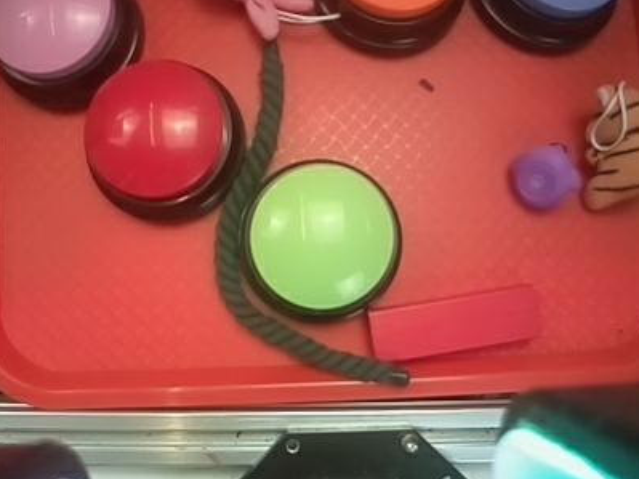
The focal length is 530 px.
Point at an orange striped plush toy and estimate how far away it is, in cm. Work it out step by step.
Pixel: (628, 154)
Edges: (627, 198), (635, 90)
Size in the image = sqrt((635 - 627)**2 + (198 - 90)**2) = 108 px
Real size ~ 5.5 cm
Distance from the camera = focal length * real size / size in the image = 530 * 5.5 / 108 = 27.0 cm
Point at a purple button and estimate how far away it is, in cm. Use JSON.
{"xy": [48, 7], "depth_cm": 25.6}
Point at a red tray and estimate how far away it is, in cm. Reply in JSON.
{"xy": [92, 309], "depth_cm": 28.6}
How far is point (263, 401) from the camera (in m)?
0.278
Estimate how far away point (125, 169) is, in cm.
25.9
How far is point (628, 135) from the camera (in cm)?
26.3
